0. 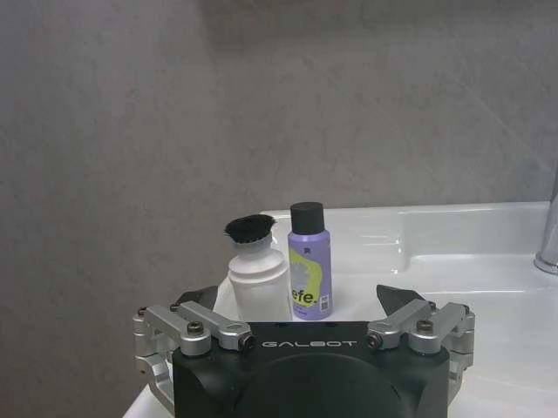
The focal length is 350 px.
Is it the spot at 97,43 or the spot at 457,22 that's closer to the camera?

The spot at 457,22, it seems.

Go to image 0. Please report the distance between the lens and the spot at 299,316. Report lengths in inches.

Around 14.4 in.

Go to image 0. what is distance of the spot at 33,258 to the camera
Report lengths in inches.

26.7 in from the camera.

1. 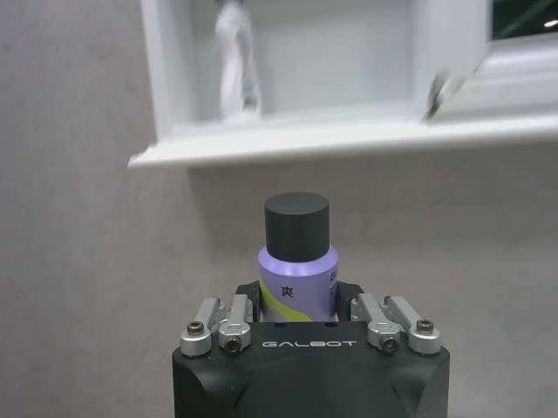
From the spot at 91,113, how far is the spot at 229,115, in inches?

Estimated: 10.4 in.

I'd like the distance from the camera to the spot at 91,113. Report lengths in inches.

Maybe 21.5 in.

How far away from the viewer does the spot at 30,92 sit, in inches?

Its depth is about 22.0 in.

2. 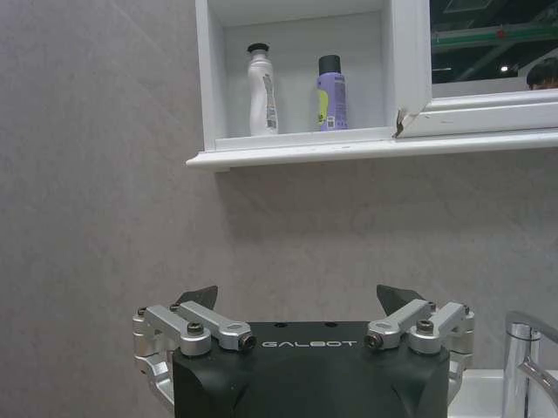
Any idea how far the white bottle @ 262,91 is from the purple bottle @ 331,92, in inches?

Around 3.2 in, point to point.

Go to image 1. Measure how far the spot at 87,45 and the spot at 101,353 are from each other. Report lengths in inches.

That's roughly 20.7 in.

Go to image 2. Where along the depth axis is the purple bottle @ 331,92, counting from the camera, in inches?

Close to 15.8 in.

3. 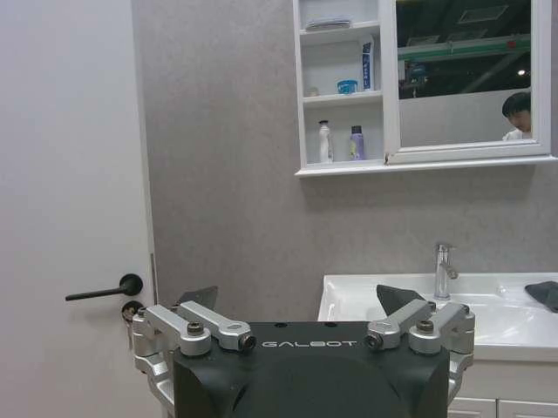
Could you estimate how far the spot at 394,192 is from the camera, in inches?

10.4 in.

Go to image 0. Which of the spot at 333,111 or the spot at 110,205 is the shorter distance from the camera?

The spot at 333,111 is in front.

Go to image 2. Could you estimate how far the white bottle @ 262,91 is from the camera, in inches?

About 15.9 in from the camera.

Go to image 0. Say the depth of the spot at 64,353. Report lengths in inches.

Looks like 29.3 in.

